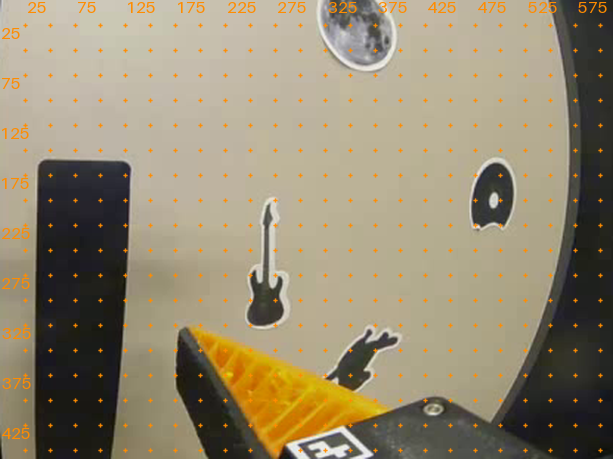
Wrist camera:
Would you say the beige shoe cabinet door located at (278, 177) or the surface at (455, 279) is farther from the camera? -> surface at (455, 279)
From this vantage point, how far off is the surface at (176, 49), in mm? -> 199
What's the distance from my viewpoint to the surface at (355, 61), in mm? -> 244
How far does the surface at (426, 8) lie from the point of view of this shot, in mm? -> 266
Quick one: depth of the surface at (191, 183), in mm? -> 211
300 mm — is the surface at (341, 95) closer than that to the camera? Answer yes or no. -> yes
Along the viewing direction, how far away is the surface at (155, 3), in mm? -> 191
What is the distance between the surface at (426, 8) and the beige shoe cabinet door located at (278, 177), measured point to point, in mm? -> 155
